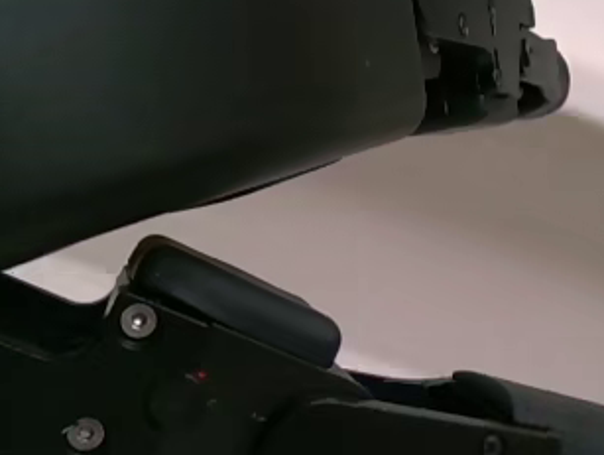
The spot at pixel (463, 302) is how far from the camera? 47.5 cm
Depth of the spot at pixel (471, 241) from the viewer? 47.4 cm
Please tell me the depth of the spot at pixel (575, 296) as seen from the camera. 47.6 cm
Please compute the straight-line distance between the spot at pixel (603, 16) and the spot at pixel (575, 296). 17.0 cm
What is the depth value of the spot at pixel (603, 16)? 46.4 cm
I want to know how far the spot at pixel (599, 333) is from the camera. 47.7 cm
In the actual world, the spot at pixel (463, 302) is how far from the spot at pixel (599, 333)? 9.1 cm
